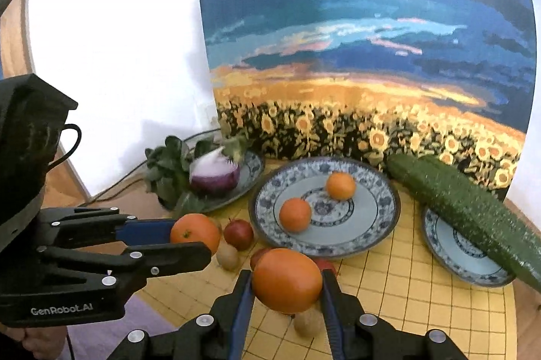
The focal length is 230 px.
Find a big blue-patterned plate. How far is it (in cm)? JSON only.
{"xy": [343, 229], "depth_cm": 24.9}
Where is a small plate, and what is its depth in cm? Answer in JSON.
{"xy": [457, 255], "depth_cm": 20.1}
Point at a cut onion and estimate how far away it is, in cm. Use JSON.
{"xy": [214, 176], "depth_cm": 27.3}
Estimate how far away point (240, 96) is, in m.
0.342
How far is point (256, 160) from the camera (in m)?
0.362
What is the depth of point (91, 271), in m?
0.082
